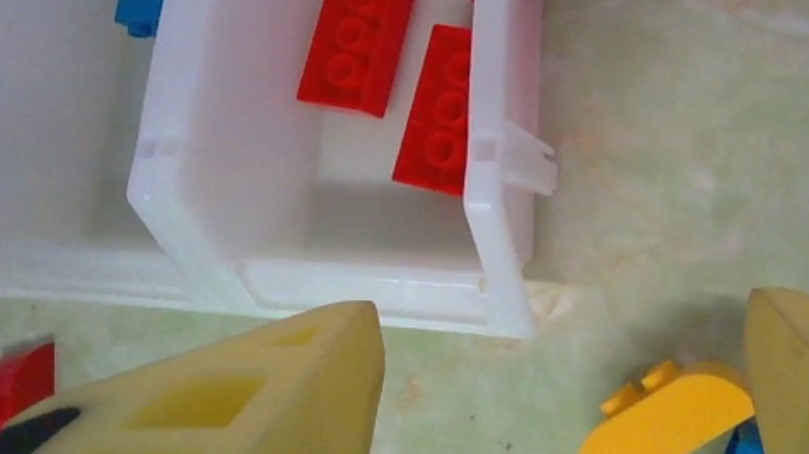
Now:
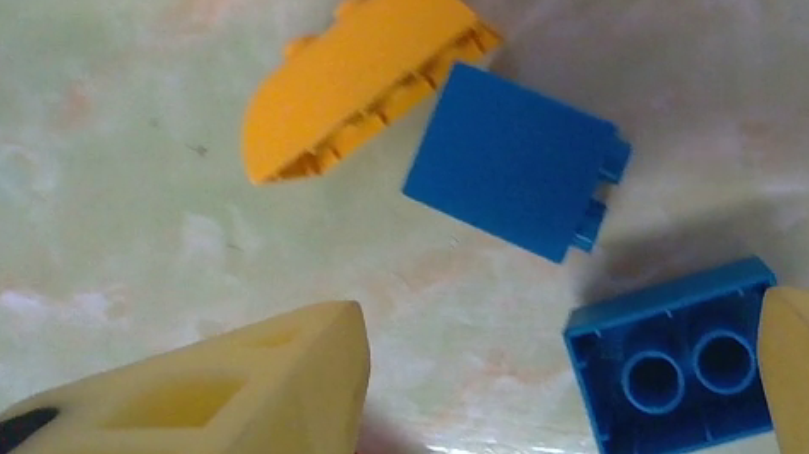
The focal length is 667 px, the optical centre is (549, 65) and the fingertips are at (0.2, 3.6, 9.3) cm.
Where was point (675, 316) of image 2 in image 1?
out of view
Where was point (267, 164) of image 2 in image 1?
out of view
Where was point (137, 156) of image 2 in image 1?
[456, 442]
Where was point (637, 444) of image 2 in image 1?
out of view
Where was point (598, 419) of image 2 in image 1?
out of view
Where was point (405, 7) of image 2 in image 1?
[703, 395]
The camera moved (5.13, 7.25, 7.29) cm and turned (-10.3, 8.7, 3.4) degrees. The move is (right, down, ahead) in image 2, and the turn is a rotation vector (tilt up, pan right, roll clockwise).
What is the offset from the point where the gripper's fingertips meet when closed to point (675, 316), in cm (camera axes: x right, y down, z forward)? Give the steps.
In image 1: out of view, so can't triangulate
Depth ≈ 14.9 cm
Right of the camera = (x - centre x) * depth / focal length = (675 - 549) * 14.9 / 667 = 2.8 cm
Down from the camera = (y - centre y) * depth / focal length = (316 - 65) * 14.9 / 667 = 5.6 cm
Offset = (right, down, depth) - fingertips = (2.8, 5.6, 14.9) - (0.2, 3.6, 9.3) = (2.6, 2.0, 5.6) cm
Between the fingers? no
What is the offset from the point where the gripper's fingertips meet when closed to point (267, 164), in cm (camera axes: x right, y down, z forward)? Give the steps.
In image 1: out of view, so can't triangulate
Depth ≈ 15.0 cm
Right of the camera = (x - centre x) * depth / focal length = (267 - 549) * 15.0 / 667 = -6.3 cm
Down from the camera = (y - centre y) * depth / focal length = (164 - 65) * 15.0 / 667 = 2.2 cm
Offset = (right, down, depth) - fingertips = (-6.3, 2.2, 15.0) - (0.2, 3.6, 9.3) = (-6.5, -1.4, 5.7) cm
Between the fingers? no
